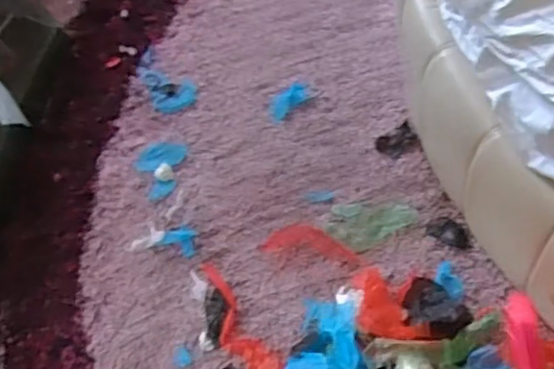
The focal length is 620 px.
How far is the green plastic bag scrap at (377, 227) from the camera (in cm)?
131.4
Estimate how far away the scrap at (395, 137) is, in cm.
138.9
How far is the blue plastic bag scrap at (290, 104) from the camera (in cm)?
147.7
